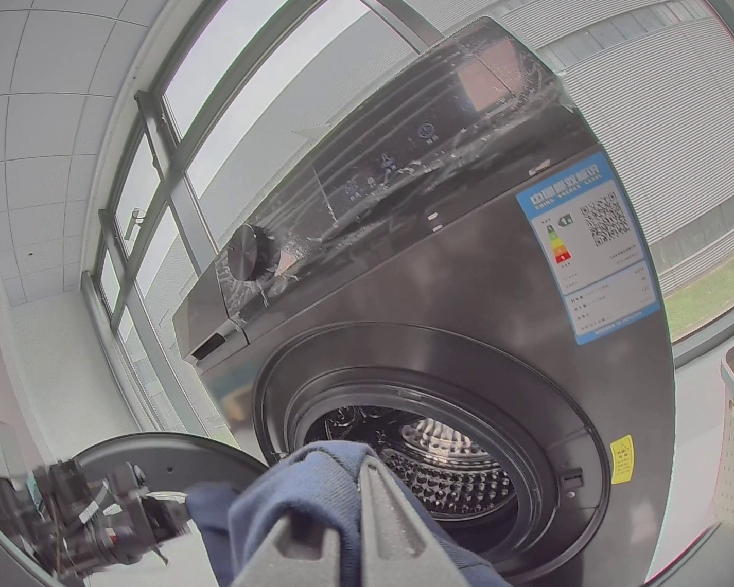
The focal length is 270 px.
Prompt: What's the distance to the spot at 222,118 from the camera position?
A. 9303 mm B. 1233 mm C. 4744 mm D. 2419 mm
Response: B

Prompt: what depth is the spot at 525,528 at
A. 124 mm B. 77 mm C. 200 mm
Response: C

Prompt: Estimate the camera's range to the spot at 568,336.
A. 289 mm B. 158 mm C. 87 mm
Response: B

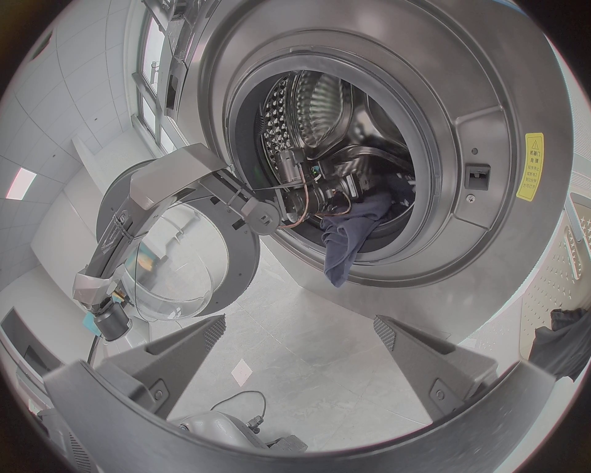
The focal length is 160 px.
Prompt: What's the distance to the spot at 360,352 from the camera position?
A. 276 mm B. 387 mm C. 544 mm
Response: B

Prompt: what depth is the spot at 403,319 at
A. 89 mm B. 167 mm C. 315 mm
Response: C

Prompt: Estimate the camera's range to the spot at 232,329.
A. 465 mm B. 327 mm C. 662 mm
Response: C

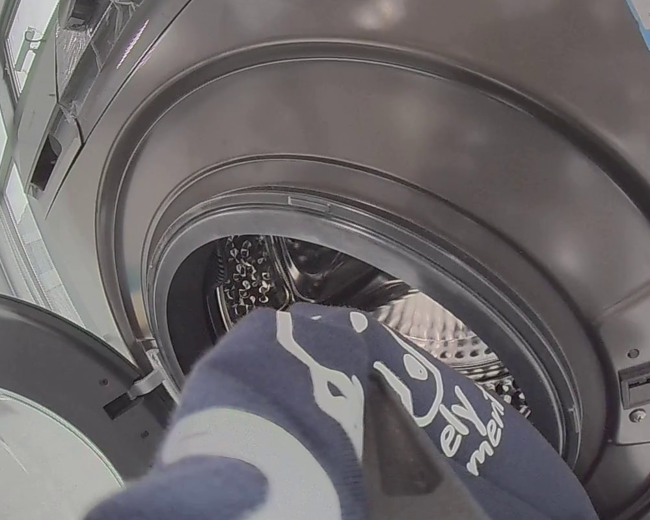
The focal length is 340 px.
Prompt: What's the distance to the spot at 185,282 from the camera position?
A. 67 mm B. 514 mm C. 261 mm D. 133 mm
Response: C

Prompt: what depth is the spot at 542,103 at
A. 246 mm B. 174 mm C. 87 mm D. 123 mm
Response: C

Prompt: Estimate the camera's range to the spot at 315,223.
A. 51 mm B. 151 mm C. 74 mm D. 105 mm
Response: B

